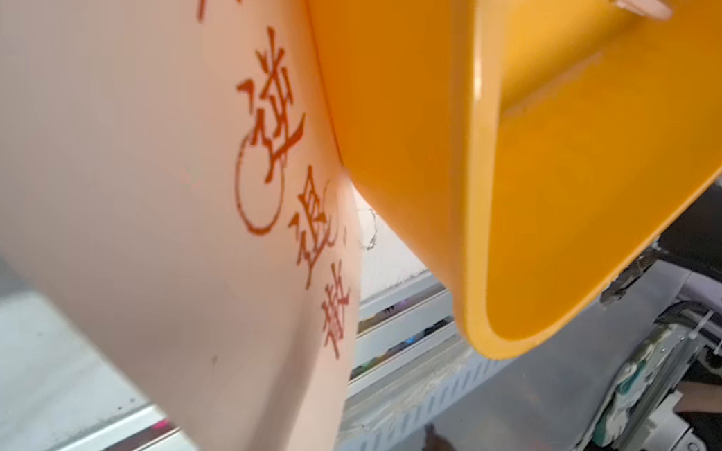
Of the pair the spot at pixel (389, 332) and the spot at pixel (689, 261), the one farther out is the spot at pixel (689, 261).
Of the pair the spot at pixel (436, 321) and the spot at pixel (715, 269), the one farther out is the spot at pixel (715, 269).
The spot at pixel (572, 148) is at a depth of 7.0 inches.
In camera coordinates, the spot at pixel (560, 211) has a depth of 6.3 inches.
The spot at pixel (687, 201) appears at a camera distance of 6.3 inches.
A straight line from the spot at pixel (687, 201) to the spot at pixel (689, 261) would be 9.8 inches long.
